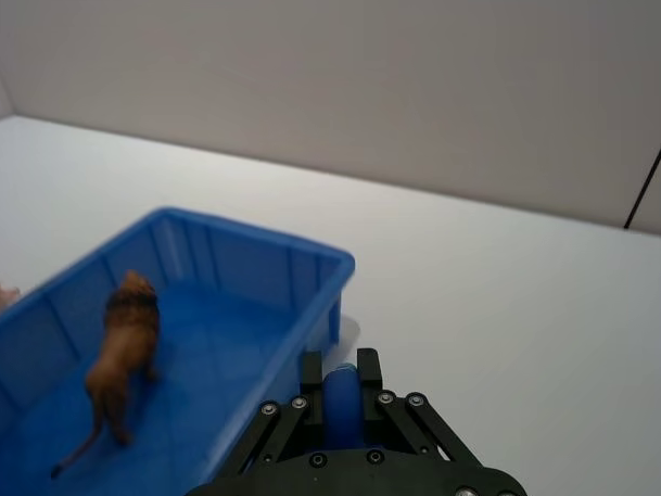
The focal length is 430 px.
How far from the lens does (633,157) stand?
1.395 ft

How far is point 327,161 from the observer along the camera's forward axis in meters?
0.56

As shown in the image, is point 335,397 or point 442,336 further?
point 442,336

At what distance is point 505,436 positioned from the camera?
27.0 centimetres

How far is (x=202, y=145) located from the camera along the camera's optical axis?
0.63m

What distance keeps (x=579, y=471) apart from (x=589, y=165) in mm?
316

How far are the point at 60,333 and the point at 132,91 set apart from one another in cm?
45.4

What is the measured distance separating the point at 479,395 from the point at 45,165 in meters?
0.62

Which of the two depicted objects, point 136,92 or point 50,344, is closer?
point 50,344

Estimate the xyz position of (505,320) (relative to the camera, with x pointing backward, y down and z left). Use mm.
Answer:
(-352, 60, -144)

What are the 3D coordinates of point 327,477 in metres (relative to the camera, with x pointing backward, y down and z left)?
(-0.105, 0.057, 0.001)

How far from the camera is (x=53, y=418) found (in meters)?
0.27

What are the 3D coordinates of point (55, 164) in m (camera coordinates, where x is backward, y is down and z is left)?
(-0.592, -0.117, 0.385)

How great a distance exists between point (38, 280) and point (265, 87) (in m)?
0.33

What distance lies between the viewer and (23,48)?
0.66 meters

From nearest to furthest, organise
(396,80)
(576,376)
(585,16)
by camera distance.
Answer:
(576,376) → (585,16) → (396,80)

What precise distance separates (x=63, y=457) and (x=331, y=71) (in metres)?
0.44

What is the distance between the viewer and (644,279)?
39.0cm

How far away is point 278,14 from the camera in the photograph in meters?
0.48

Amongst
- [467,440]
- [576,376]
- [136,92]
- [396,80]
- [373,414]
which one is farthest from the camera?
[136,92]

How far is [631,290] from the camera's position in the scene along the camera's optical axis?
379 mm

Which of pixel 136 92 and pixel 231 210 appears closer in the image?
pixel 231 210

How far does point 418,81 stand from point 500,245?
0.20 m
